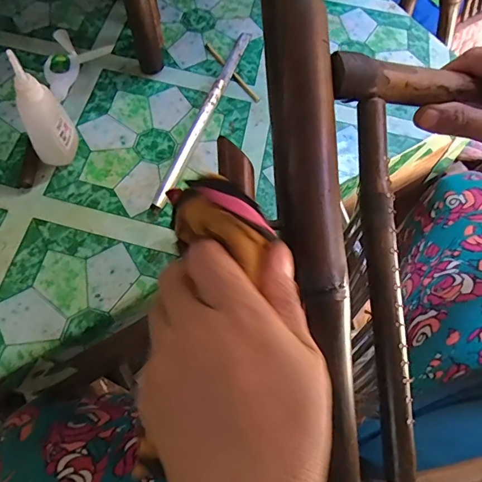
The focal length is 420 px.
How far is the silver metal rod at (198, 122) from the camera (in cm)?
41.0
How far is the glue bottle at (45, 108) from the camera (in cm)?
34.3
